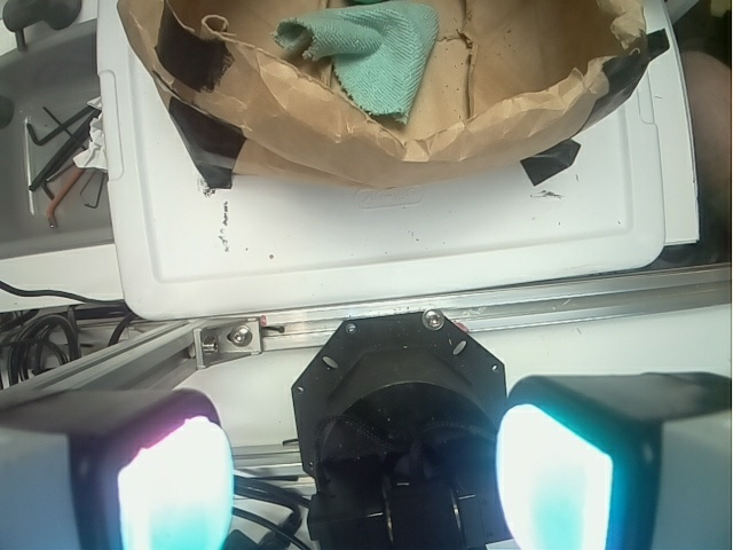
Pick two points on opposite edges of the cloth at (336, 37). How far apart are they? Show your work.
True size ≈ 9.2 cm
Edges: (284, 19), (424, 68)
Size in pixels = √((424 - 284)² + (68 - 19)²) = 148 px
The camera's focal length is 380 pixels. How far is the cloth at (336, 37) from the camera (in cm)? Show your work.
Distance = focal length × true size / size in pixels = 380 × 9.2 / 148 = 23.6 cm
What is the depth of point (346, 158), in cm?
16.2
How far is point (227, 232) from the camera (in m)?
0.279
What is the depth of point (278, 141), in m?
0.163
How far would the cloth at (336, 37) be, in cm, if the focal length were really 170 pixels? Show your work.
Distance = focal length × true size / size in pixels = 170 × 9.2 / 148 = 10.6 cm
